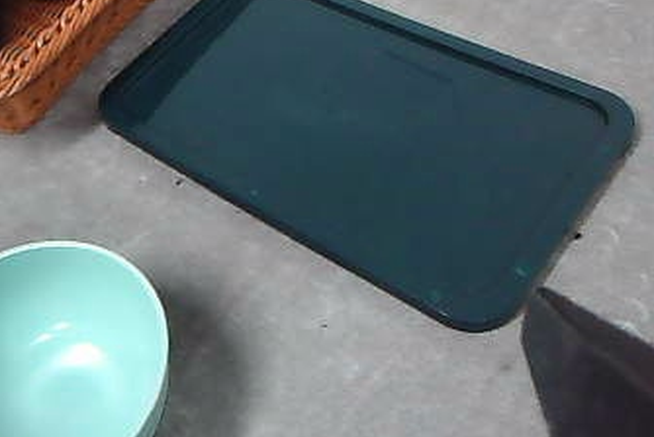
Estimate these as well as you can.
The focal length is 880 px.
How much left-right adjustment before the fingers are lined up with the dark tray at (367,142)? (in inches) 3.5 in to the right
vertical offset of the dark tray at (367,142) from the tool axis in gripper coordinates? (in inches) 4.7 in down
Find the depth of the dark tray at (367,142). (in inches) 18.9 in
